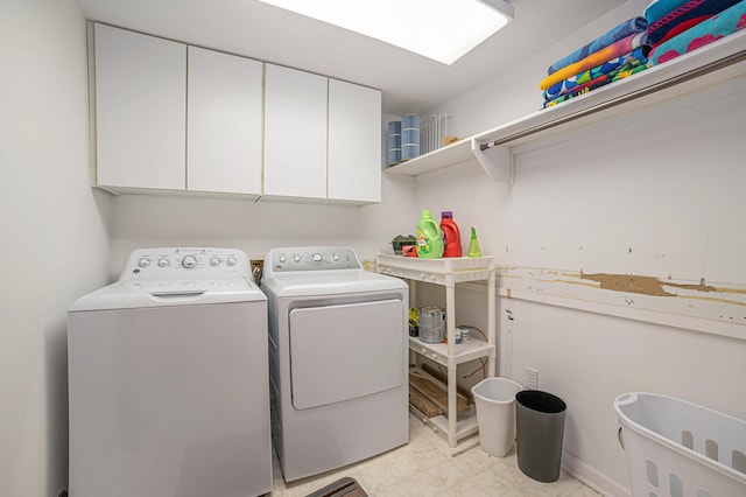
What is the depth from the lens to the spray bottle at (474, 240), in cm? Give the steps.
Edges: (473, 226), (473, 257)
Actual span parallel to the image plane ~ 20.5 cm
Span in the image = 257 - 226 = 31 px
Focal length ~ 290 px
Distance = focal length * actual span / span in the image = 290 * 20.5 / 31 = 191.8 cm
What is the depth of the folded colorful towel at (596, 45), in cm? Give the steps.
Edges: (549, 67), (647, 22)
Actual span parallel to the image plane ~ 41.5 cm
Span in the image = sqrt((647 - 549)**2 + (67 - 22)**2) = 108 px
Distance = focal length * actual span / span in the image = 290 * 41.5 / 108 = 111.4 cm
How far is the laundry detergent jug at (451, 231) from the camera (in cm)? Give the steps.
Edges: (448, 210), (453, 257)
Actual span parallel to the image plane ~ 31.6 cm
Span in the image = sqrt((453 - 448)**2 + (257 - 210)**2) = 47 px
Distance = focal length * actual span / span in the image = 290 * 31.6 / 47 = 195.0 cm
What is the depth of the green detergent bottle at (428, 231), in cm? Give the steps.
Edges: (429, 210), (429, 258)
Actual span parallel to the image plane ~ 31.9 cm
Span in the image = 258 - 210 = 48 px
Distance = focal length * actual span / span in the image = 290 * 31.9 / 48 = 192.7 cm
